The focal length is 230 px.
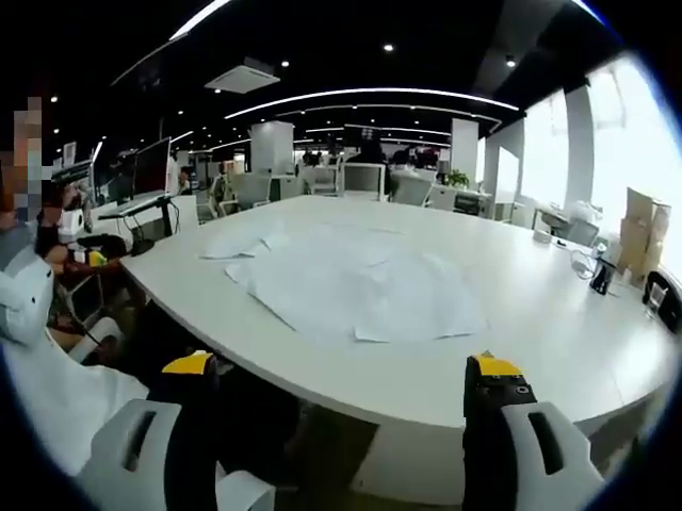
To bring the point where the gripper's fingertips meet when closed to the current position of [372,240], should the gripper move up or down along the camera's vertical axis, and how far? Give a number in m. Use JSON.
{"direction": "up", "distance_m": 0.106}

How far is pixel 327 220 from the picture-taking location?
30.84 inches

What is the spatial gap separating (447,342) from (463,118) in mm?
6384

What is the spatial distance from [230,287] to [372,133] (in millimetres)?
3225

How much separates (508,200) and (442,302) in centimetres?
266.0

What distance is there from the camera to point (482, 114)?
3810 millimetres

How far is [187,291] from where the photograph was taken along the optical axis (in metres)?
0.339

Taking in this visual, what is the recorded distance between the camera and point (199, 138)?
4.764 meters

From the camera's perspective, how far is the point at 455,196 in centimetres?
311.0

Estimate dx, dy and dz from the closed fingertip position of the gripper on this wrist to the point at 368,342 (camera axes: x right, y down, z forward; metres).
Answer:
(0.021, 0.047, 0.132)

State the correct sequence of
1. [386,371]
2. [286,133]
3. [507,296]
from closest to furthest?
[386,371] < [507,296] < [286,133]

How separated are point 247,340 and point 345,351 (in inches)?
4.85

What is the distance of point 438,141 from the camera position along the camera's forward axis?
5.209 meters

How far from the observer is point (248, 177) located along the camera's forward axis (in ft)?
8.513

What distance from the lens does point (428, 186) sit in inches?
49.52

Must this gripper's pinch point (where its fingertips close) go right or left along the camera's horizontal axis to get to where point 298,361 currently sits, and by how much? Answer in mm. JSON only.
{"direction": "left", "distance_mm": 59}

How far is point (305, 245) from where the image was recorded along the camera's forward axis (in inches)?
21.80

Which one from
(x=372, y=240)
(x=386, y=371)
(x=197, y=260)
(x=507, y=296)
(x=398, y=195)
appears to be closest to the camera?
(x=386, y=371)

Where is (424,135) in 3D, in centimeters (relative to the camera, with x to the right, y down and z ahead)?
(231.5, -342.9, 526.9)

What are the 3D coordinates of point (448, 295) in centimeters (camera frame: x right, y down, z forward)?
(18.3, 6.3, 35.1)

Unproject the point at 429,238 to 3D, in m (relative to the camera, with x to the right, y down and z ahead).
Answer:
(0.264, -0.059, 0.632)

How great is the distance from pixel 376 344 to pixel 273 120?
7.384 m

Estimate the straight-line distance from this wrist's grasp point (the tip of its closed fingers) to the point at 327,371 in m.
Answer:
0.113

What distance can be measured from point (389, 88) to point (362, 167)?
2.701 m

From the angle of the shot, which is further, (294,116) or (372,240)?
(294,116)

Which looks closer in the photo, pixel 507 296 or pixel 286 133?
pixel 507 296
